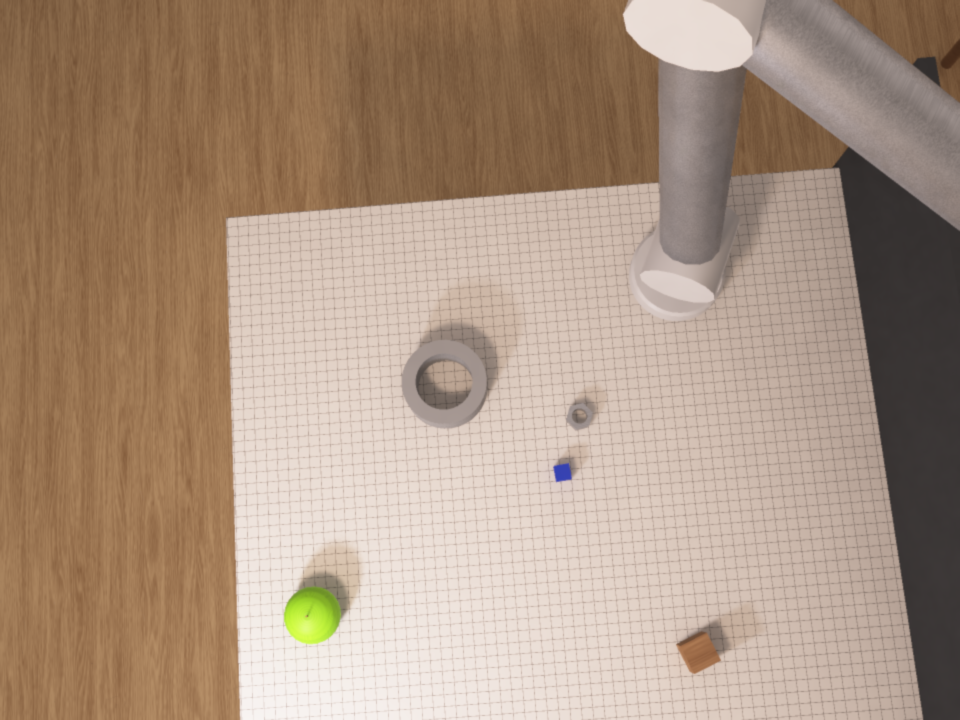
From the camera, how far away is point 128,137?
247.7 cm

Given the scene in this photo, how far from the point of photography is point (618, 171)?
242.5cm

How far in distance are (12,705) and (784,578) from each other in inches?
65.59

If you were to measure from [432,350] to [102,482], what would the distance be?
3.945 ft

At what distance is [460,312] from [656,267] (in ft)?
0.984

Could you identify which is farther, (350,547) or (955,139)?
(350,547)

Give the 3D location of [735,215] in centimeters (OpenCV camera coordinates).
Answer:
(32.1, -18.1, 133.8)

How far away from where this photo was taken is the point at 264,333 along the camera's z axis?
58.57 inches

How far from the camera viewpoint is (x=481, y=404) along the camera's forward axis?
1431 millimetres

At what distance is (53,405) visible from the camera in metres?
2.355

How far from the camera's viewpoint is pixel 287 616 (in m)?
1.354

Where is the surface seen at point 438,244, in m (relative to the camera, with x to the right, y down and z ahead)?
(-0.059, -0.163, 1.506)

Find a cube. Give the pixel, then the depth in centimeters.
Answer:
[698, 652], 134.8 centimeters

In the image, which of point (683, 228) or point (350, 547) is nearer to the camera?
point (683, 228)

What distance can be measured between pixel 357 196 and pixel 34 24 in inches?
35.40

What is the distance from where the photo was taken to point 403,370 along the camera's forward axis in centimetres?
142.2

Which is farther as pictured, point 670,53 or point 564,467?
point 564,467

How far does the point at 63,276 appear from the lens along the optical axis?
7.920 ft
